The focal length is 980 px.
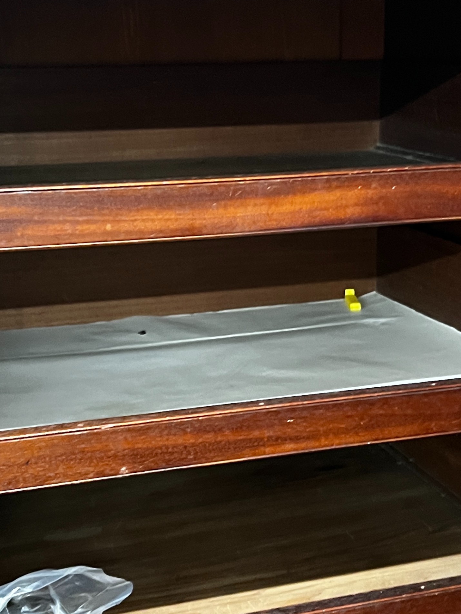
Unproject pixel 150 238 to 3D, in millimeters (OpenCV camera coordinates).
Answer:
(-74, -64, 914)

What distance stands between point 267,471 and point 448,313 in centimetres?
39

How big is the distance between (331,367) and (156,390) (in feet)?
0.73

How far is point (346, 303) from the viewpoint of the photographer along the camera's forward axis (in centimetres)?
158

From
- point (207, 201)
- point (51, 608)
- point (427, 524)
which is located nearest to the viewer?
point (207, 201)

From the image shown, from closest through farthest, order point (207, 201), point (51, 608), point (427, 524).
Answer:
point (207, 201) < point (51, 608) < point (427, 524)

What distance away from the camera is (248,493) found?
1.49 metres

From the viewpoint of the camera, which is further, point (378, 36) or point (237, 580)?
point (378, 36)

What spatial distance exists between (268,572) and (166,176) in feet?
1.71

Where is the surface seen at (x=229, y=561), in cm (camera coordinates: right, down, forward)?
(0, 33, 127)

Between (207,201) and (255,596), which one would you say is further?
(255,596)

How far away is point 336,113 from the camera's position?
5.20 feet

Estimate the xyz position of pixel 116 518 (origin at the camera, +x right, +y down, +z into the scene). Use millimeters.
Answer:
(-163, 305, 1417)

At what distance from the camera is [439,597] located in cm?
112

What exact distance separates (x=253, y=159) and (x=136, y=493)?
53 cm

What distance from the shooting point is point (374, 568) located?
1239mm

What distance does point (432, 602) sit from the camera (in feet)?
3.66

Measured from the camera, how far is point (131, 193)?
91 cm

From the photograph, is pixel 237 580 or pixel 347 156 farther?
pixel 347 156

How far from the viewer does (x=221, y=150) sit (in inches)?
60.0

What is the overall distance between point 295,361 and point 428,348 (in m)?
0.19

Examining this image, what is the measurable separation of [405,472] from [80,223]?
84 cm

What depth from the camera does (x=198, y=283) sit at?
157cm
